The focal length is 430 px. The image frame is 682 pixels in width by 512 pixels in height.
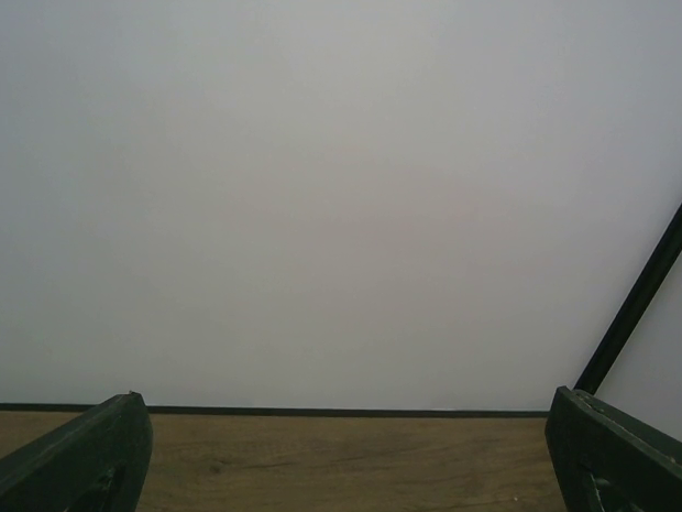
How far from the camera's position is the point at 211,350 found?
0.598 metres

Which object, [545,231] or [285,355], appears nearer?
[285,355]

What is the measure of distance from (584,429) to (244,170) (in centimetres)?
48.3

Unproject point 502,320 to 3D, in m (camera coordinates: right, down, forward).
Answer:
(0.287, 0.116, 0.761)

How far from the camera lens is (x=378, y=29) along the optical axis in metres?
0.496

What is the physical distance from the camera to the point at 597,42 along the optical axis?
0.593 m

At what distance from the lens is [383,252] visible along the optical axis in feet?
2.045

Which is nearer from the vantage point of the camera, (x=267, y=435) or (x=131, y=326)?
(x=131, y=326)

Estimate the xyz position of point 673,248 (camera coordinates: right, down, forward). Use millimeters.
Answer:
(629, -15, 797)

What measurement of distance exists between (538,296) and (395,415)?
0.331 metres

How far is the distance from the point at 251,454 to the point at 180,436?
93 millimetres

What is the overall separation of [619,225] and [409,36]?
0.527 m

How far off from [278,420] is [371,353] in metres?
0.174

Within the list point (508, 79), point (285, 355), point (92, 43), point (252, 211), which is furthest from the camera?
point (285, 355)

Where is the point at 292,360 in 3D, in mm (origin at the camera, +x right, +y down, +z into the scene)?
(-73, 157, 647)

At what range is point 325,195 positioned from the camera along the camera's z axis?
559 mm

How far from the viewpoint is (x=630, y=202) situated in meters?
0.744

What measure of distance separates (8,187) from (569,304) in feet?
2.852

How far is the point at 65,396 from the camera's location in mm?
558

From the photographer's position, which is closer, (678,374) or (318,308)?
(318,308)

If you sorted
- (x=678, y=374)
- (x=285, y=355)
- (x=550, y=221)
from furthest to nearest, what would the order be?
1. (x=678, y=374)
2. (x=550, y=221)
3. (x=285, y=355)

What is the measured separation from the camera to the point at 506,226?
677 mm

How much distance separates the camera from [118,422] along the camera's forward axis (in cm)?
8.3
